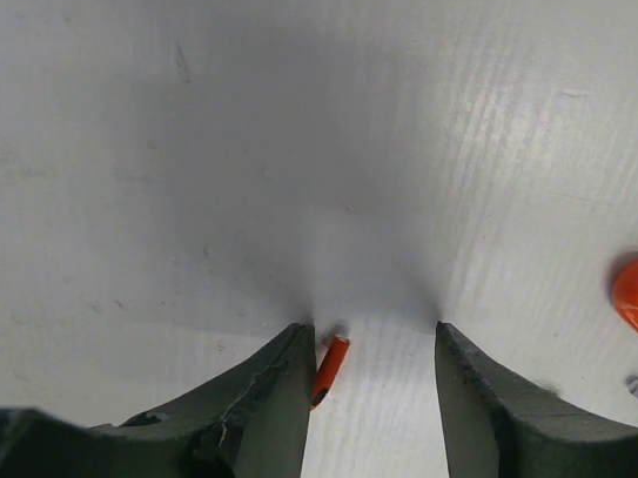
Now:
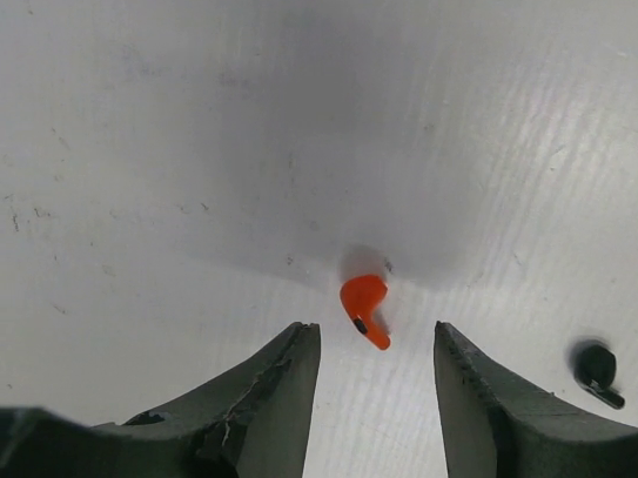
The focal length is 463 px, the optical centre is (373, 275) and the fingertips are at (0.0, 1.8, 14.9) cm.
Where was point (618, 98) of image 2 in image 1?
[542, 166]
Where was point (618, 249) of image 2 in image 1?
[558, 305]
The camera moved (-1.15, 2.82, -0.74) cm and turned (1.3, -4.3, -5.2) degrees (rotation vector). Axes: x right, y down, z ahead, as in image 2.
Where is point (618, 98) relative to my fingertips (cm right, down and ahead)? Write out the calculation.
In image 1: (542, 166)
Lens distortion: small
Without the rotation = (542, 166) rotated by (-1.3, 4.3, 5.2) degrees = (591, 191)
Parallax in y = 191 - 98 = 93 px
Pixels from centre = 191 - 275 = -84 px
Depth = (focal length * move down - pixels from centre * move ahead) / parallax = (463 * 2.82 - (-84) * (-0.74)) / 93 = (1305.66 - 62.16) / 93 = 1243.5 / 93 = 13.4 cm
Right of the camera = (x - centre x) * depth / focal length = (618 - 373) * 13.4 / 463 = 7.1 cm
Down from the camera = (y - centre y) * depth / focal length = (98 - 275) * 13.4 / 463 = -5.1 cm
Offset = (right, down, depth) - fingertips = (7.1, -5.1, 13.4) - (0.0, 1.8, 14.9) = (7.1, -6.9, -1.5) cm
Would closing now pinch that exact spot? no
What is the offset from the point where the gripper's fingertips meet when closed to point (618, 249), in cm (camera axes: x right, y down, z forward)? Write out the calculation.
In image 1: (558, 305)
Lens distortion: small
Without the rotation = (558, 305) rotated by (-1.3, 4.3, 5.2) degrees = (596, 336)
Parallax in y = 336 - 249 = 87 px
Pixels from centre = 336 - 275 = 61 px
Depth = (focal length * move down - pixels from centre * move ahead) / parallax = (463 * 2.82 - 61 * (-0.74)) / 87 = (1305.66 - (-45.14)) / 87 = 1350.8 / 87 = 15.5 cm
Right of the camera = (x - centre x) * depth / focal length = (618 - 373) * 15.5 / 463 = 8.2 cm
Down from the camera = (y - centre y) * depth / focal length = (249 - 275) * 15.5 / 463 = -0.9 cm
Offset = (right, down, depth) - fingertips = (8.2, -0.9, 15.5) - (0.0, 1.8, 14.9) = (8.2, -2.7, 0.6) cm
Would closing now pinch that exact spot? no
